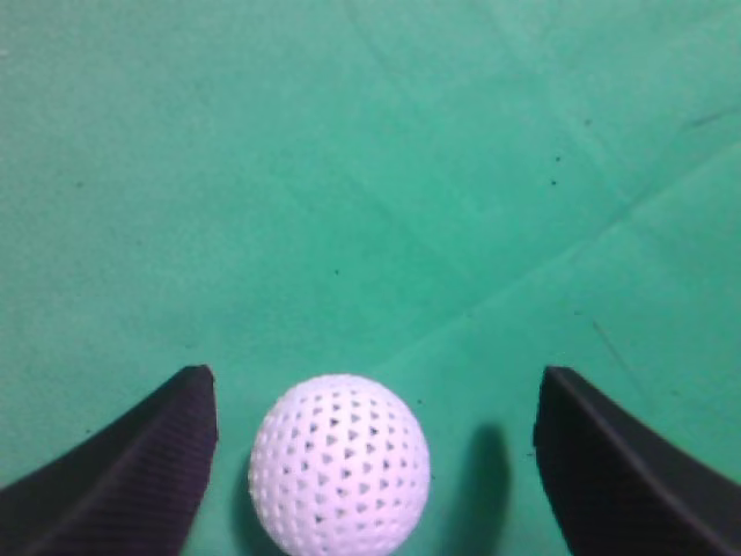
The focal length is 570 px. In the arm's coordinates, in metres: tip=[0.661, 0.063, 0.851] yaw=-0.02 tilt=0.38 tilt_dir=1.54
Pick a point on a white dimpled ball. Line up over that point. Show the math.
White dimpled ball: at (340, 458)
Going straight down, the gripper lands at: (381, 408)
Offset right in the picture ≈ -0.008 m
Offset up in the picture ≈ -0.007 m
Picture right, in the arm's axes = (cos(yaw), sin(yaw)) = (cos(-0.02), sin(-0.02)) = (1.000, -0.020)
Picture up, in the arm's axes = (-sin(yaw), cos(yaw)) = (0.020, 1.000)
Move = offset right × picture right + offset up × picture up = -0.008 × (1.000, -0.020) + (-0.007) × (0.020, 1.000) = (-0.008, -0.007) m
New position = tip + move = (0.661, 0.063) + (-0.008, -0.007) = (0.653, 0.056) m
Length of the move = √((-0.008)² + (-0.007)²) = 0.011 m
Lined up before the move (within 0.02 m)? 0.011 < 0.02, so yes
